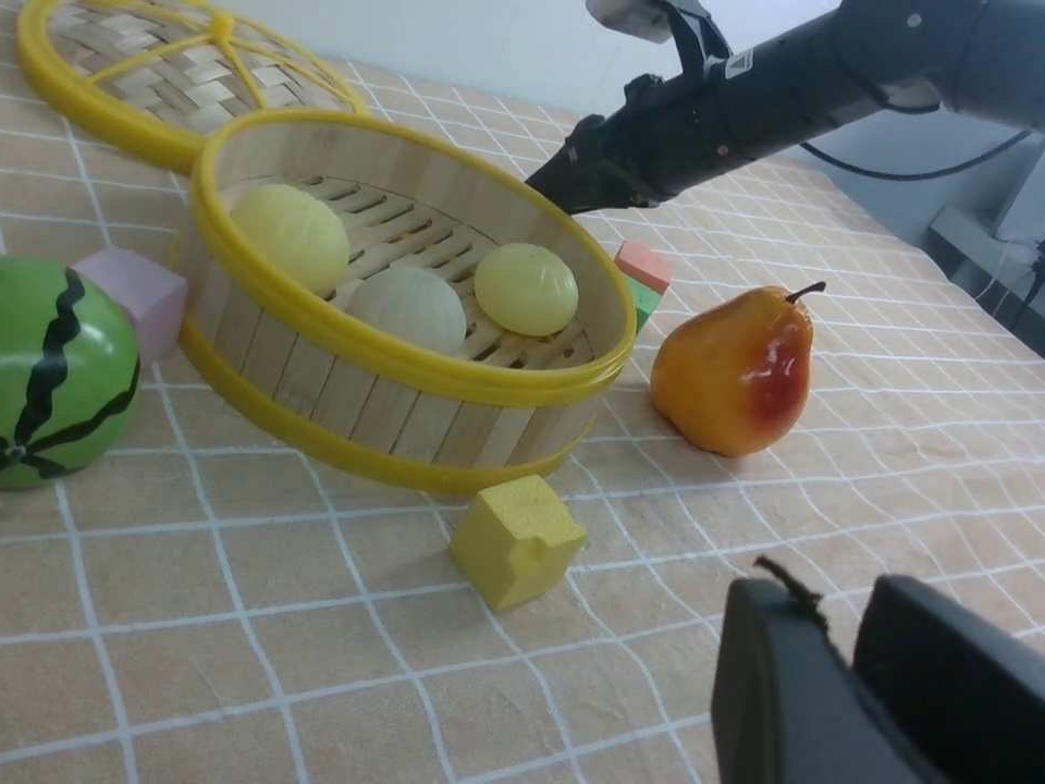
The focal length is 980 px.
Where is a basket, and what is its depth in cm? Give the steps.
Pixel: (433, 423)
Endpoints: (190, 217), (600, 397)
Span in the image = √((600 − 190)² + (397 − 217)²) = 448 px
Actual span ≈ 19.1 cm
Depth = focal length × actual span ÷ span in the image = 980 × 19.1 ÷ 448 = 41.8 cm
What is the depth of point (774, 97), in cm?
49.4
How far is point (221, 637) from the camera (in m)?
0.321
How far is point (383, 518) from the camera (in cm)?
39.5
